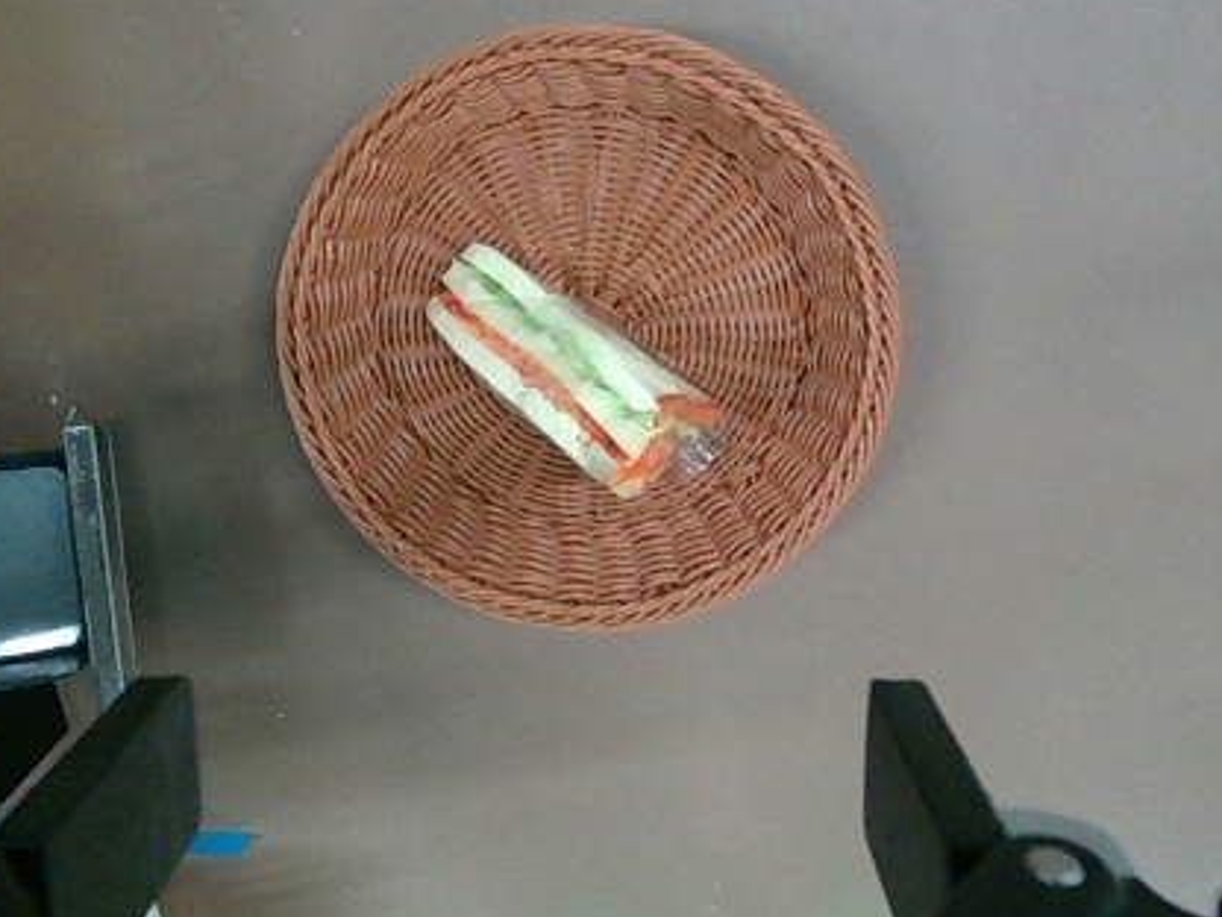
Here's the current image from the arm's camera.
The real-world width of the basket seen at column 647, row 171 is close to 289 millimetres.
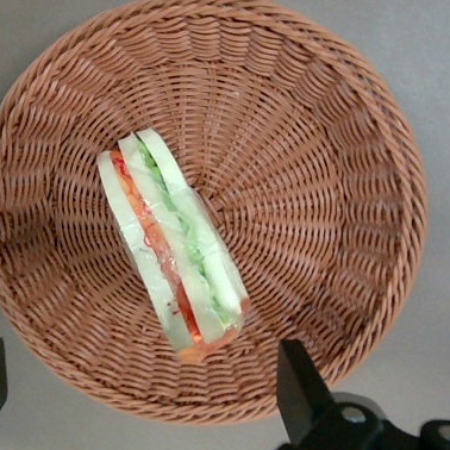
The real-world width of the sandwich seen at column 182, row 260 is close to 51 millimetres.
